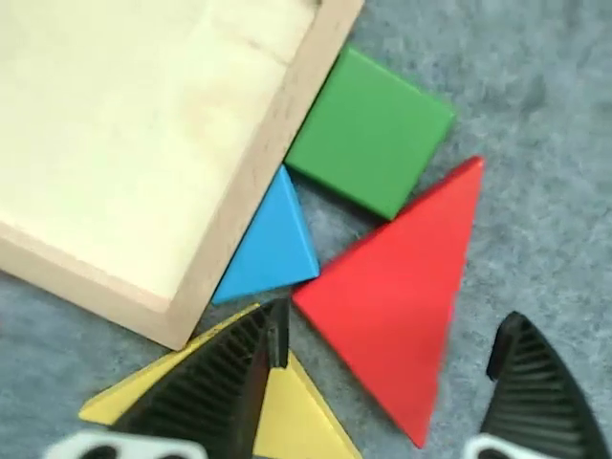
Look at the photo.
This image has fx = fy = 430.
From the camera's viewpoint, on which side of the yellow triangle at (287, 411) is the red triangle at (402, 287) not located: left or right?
left

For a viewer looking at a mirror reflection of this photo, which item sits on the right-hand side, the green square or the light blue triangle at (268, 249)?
the light blue triangle

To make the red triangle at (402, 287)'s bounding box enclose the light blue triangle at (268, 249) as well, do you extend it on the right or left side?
left

